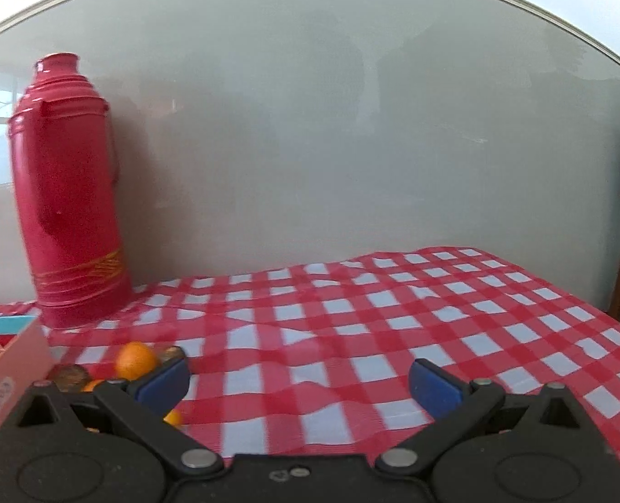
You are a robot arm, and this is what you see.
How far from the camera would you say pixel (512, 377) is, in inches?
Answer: Approximately 8.9 in
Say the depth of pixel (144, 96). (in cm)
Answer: Approximately 43.0 cm
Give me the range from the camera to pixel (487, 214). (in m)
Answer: Approximately 0.579 m
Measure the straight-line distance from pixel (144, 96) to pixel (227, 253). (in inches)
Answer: Approximately 11.1 in
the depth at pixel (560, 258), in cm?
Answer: Approximately 64.5 cm
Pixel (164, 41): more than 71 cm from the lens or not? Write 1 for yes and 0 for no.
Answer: 0
